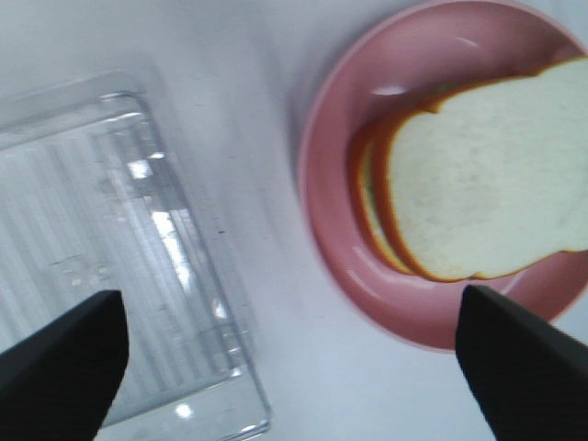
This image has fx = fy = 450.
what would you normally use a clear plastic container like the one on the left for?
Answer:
it's normally used for holding or storing things, like food.
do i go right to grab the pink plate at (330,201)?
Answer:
yes
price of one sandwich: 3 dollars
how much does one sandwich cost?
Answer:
3 dollars
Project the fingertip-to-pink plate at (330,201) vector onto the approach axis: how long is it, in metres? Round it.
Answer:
0.15
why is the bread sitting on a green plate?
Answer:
the plate under the bread is actually pink, not green.
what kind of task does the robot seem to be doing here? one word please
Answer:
packing
